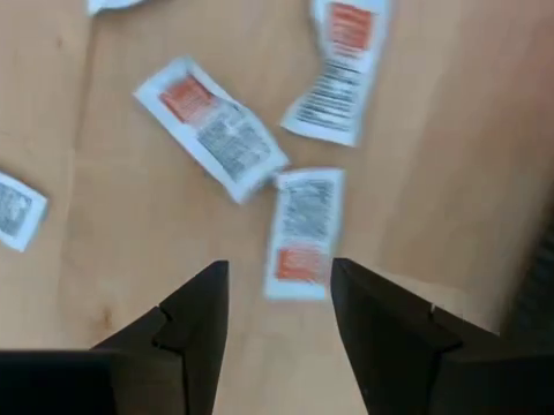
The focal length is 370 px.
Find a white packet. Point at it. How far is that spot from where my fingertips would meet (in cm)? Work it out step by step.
Where the fingertips would meet: pixel (278, 272), depth ≈ 10.9 cm
White packet: pixel (214, 126), depth ≈ 15.5 cm
Forward = object depth - fingertip depth = 15.5 - 10.9 = 4.6 cm
Right of the fingertips ≈ -2.2 cm
Down from the fingertips ≈ -5.3 cm
Total distance = sqrt(forward^2 + right^2 + down^2) = sqrt(4.6^2 + (-2.2)^2 + (-5.3)^2) = 7.4 cm
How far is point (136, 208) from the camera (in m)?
0.165
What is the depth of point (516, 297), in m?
0.165
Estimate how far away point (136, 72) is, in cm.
15.3
